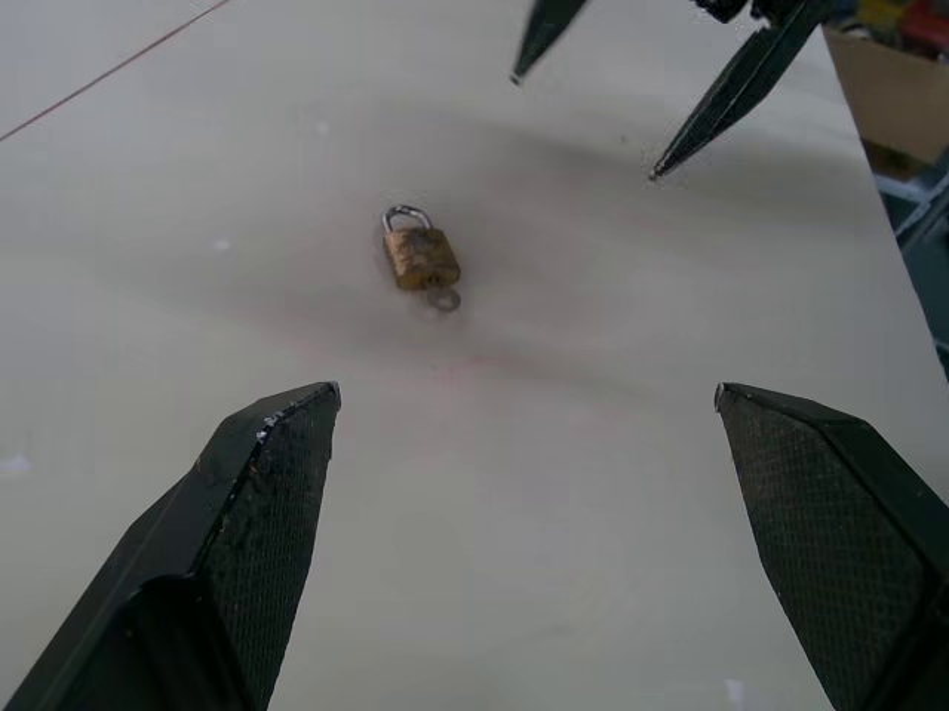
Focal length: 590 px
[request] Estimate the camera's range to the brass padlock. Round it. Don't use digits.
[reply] Twenty-one centimetres
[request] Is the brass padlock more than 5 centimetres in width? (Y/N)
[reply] N
